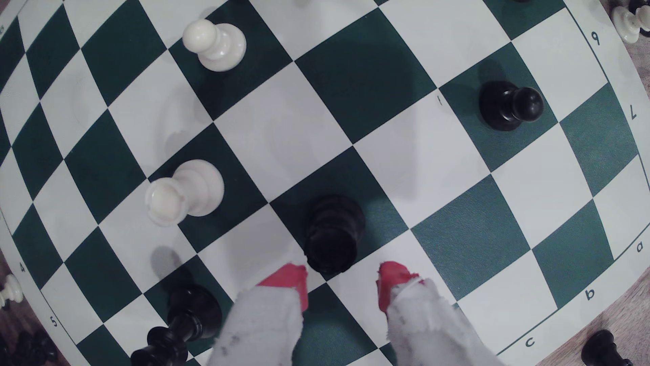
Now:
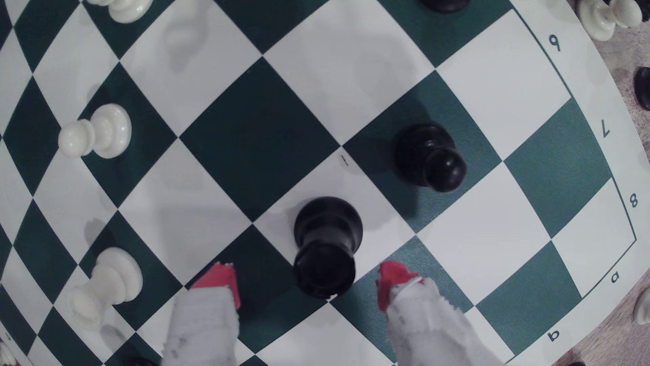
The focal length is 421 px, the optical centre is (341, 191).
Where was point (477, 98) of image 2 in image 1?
[540, 69]
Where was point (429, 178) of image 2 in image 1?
[517, 108]
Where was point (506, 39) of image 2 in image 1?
[561, 29]
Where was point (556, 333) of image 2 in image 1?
[591, 292]
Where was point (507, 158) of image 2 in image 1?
[562, 121]
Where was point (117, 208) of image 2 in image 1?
[212, 121]
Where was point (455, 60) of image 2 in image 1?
[525, 37]
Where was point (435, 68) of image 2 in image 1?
[510, 40]
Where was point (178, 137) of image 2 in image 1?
[293, 61]
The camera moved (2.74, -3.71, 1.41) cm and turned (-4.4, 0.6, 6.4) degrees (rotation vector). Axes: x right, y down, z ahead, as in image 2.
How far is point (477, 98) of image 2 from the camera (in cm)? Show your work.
In image 1: (540, 69)
Lens distortion: too large to triangulate
Depth ≈ 11.9 cm
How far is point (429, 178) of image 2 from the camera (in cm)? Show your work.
In image 1: (517, 108)
Lens distortion: too large to triangulate
Depth ≈ 9.8 cm
